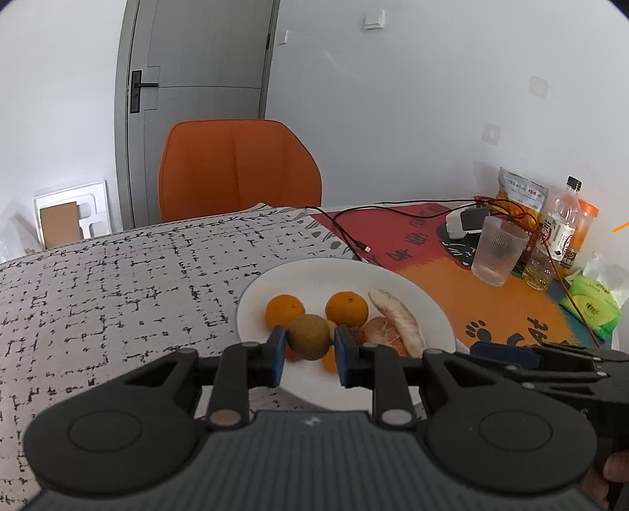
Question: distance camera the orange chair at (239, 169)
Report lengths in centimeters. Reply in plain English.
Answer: Looks like 77.6 cm.

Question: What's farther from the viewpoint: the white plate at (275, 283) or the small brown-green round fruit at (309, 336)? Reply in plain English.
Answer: My answer is the white plate.

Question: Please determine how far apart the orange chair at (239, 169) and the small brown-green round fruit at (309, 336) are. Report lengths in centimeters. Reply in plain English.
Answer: Close to 72.6 cm.

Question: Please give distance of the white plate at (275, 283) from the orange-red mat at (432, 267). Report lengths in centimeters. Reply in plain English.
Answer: Approximately 28.6 cm.

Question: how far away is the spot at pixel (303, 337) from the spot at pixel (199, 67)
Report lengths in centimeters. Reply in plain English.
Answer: Straight line: 168.1 cm.

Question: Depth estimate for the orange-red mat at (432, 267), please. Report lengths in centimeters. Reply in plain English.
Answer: Somewhere near 46.2 cm.

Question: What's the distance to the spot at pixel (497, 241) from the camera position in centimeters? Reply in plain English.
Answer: Maybe 40.9 cm.

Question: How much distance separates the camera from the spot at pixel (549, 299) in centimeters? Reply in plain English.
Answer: Close to 42.7 cm.

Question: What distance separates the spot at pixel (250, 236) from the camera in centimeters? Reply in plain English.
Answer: About 44.4 cm from the camera.

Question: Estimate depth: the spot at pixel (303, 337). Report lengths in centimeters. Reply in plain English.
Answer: Roughly 14.6 cm from the viewpoint.

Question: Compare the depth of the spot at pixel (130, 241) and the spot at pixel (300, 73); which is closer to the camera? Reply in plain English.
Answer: Going with the spot at pixel (130, 241).

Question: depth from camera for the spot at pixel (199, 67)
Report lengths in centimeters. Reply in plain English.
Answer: It's about 125.2 cm away.

